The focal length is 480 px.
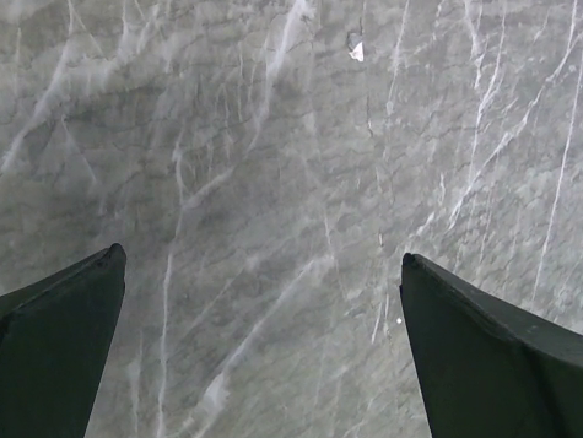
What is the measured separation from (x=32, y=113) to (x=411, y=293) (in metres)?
0.149

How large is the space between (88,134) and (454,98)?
0.212 meters

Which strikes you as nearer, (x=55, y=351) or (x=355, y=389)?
(x=55, y=351)

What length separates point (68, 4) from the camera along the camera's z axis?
176 mm

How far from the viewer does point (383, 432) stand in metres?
0.305

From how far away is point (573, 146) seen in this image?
369mm

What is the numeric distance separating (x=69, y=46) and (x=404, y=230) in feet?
0.656

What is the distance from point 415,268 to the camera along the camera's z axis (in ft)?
0.449

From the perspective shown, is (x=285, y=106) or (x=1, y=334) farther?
(x=285, y=106)

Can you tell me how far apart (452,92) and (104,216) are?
21.3 centimetres

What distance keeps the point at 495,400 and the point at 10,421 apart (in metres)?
0.088

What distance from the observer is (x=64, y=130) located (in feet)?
0.598

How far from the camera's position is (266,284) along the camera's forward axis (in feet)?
0.794

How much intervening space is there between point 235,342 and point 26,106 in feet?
0.460

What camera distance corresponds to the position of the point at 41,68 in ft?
0.572

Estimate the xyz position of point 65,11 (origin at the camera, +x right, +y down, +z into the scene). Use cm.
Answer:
(-8.5, -7.8, 17.6)

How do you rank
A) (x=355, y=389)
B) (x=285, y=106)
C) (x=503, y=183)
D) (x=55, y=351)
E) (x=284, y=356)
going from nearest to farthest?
(x=55, y=351)
(x=285, y=106)
(x=284, y=356)
(x=355, y=389)
(x=503, y=183)

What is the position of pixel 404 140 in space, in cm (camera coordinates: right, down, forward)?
(6.5, -4.5, 27.6)

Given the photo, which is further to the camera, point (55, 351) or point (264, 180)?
point (264, 180)

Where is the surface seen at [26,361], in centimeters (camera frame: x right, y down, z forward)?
(-5.2, 2.8, 9.3)

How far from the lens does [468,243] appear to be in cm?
32.0

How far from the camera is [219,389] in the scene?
237 millimetres

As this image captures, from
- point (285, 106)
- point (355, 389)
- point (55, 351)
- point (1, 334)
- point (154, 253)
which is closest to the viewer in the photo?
point (1, 334)
